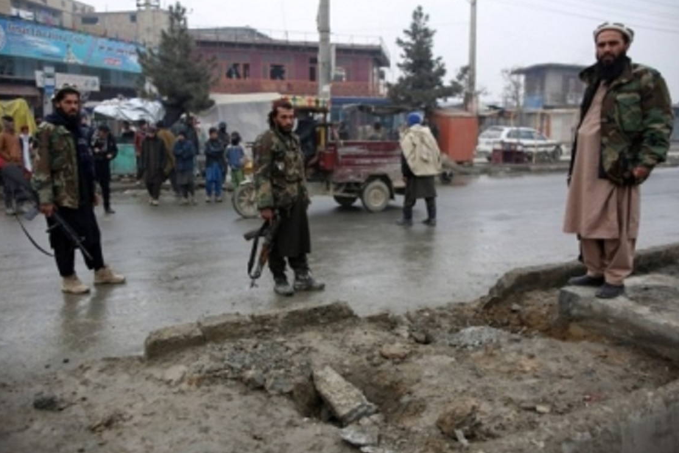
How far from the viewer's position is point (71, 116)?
5189 mm

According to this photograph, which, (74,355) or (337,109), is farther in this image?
(337,109)

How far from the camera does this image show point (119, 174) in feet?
55.6

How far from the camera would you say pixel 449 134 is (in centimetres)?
2295

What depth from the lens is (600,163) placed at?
387 cm

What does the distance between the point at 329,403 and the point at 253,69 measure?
3876cm

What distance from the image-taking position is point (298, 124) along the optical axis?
10.6 m

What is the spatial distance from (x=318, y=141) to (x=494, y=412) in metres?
8.14

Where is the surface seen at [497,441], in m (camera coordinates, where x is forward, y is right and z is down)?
(2.42, 0.64, 0.86)

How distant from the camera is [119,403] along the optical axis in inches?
120

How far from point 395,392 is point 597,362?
3.89 feet

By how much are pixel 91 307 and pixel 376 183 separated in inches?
260

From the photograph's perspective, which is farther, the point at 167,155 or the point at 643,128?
the point at 167,155

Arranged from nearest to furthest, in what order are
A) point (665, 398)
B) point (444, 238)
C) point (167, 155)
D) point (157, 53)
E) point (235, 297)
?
point (665, 398) → point (235, 297) → point (444, 238) → point (167, 155) → point (157, 53)

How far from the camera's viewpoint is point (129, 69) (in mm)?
30883

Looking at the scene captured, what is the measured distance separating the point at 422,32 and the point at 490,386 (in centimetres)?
2592

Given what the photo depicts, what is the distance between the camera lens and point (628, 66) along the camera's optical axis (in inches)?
151

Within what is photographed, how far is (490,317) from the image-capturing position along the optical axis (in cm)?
446

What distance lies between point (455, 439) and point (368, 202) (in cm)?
823

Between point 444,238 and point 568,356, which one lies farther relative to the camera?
point 444,238

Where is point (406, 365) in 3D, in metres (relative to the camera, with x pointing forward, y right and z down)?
(3.44, 0.38, 0.79)

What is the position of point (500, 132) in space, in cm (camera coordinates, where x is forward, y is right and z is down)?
(3035, 815, -475)

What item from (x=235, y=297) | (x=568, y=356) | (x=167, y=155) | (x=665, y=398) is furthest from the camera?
(x=167, y=155)
